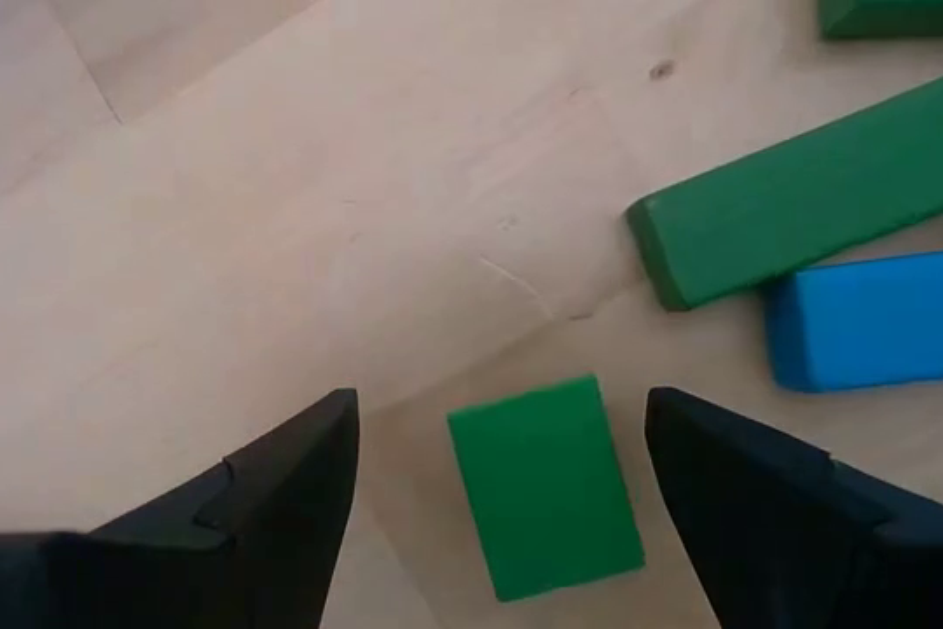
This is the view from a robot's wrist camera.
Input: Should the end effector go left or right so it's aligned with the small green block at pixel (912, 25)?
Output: right
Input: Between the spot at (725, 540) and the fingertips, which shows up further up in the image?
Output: the fingertips
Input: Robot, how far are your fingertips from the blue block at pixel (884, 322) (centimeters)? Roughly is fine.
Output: 8 cm
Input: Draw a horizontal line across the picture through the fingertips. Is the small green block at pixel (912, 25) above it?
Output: yes
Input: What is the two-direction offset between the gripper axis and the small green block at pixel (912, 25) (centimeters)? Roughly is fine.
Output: 9 cm right; 7 cm up
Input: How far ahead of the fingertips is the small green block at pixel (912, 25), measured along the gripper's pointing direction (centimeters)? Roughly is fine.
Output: 3 cm
